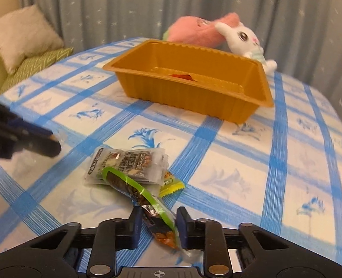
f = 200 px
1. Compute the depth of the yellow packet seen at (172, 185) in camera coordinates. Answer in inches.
7.9 inches
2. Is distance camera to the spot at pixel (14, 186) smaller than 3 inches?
No
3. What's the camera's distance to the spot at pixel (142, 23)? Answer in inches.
32.5 inches
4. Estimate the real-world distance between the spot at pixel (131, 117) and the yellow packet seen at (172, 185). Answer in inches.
5.8 inches
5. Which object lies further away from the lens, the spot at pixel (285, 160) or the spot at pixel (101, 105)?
The spot at pixel (101, 105)
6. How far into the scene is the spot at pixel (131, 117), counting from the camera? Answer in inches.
12.0 inches
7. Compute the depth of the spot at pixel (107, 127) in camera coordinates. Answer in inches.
11.1 inches
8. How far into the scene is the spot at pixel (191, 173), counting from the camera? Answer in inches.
9.0 inches
